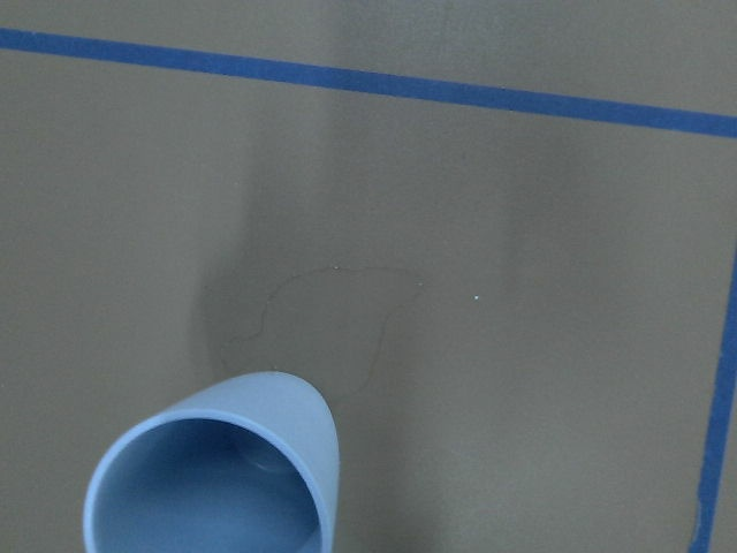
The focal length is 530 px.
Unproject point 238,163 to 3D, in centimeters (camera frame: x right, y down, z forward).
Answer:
(-6.4, -5.5, 26.4)

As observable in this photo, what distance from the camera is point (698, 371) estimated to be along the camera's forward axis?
25.8 centimetres

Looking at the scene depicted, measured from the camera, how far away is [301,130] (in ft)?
0.86

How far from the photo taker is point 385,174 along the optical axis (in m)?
0.26

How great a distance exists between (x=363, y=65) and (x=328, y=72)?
1.7cm

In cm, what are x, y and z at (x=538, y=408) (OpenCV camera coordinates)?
(8.4, 6.6, 26.3)

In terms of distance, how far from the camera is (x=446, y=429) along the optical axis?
0.27 meters

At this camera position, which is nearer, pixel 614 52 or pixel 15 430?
pixel 614 52

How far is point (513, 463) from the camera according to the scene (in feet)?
0.87

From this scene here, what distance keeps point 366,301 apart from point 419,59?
12.0cm

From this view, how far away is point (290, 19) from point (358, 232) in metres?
0.11

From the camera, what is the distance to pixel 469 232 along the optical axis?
0.26 meters

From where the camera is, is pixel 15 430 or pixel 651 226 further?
pixel 15 430

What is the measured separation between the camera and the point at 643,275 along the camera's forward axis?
25.7 centimetres

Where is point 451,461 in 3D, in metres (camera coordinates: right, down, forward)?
(0.042, 0.094, 0.267)

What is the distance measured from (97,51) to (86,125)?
0.04 m

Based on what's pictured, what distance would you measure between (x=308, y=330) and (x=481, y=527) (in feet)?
0.44

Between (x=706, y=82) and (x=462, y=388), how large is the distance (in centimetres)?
18.7

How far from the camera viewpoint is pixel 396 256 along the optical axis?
263 millimetres

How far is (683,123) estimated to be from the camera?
25.2cm
